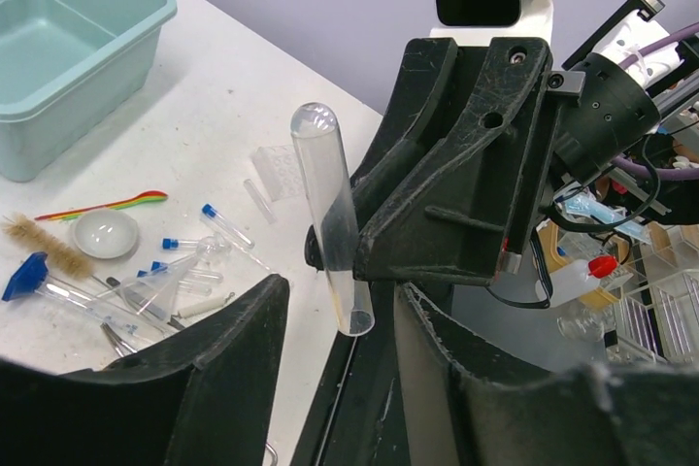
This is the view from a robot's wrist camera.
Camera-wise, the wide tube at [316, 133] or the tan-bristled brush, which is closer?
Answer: the wide tube
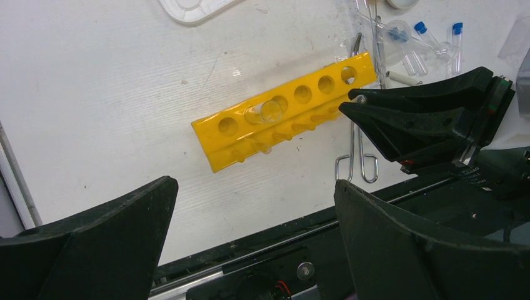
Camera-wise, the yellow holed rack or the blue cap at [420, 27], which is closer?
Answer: the yellow holed rack
